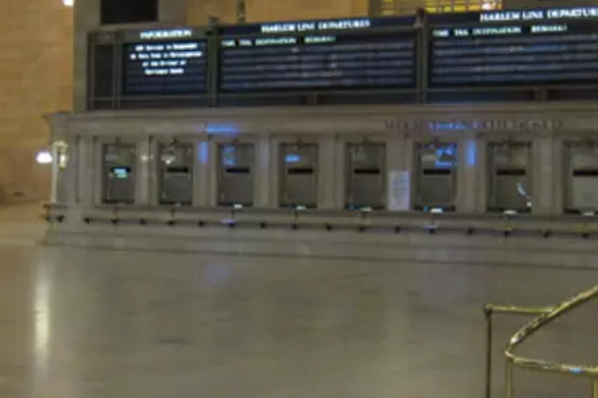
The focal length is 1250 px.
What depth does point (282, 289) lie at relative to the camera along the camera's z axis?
48.9ft

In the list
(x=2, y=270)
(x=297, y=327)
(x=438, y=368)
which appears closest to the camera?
(x=438, y=368)

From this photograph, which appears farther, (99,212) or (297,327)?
(99,212)

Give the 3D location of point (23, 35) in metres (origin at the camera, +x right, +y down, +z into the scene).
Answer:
(-8.51, -5.05, 38.35)

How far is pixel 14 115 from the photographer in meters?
38.0

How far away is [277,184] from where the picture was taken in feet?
67.7

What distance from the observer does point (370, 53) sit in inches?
795

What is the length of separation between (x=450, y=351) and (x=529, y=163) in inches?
369

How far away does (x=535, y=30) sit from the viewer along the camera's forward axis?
18847 millimetres

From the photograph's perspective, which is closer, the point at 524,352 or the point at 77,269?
the point at 524,352

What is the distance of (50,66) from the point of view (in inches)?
1499

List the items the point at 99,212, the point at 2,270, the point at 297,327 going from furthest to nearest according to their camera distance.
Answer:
the point at 99,212 → the point at 2,270 → the point at 297,327

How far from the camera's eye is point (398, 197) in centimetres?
1962

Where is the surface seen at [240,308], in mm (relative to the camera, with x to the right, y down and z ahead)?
(-599, 1126, 12833)

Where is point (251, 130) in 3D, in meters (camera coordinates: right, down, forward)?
(-0.79, -1.14, 20.69)

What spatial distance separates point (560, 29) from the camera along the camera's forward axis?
18.7 m

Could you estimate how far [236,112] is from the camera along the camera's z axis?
20.7 m

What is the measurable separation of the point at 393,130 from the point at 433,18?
6.15 ft

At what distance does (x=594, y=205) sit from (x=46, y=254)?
8.67 m

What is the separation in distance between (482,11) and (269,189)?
452cm

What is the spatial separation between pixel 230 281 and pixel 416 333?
17.3ft

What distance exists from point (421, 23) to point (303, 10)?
1548cm

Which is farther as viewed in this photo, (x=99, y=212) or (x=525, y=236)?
(x=99, y=212)
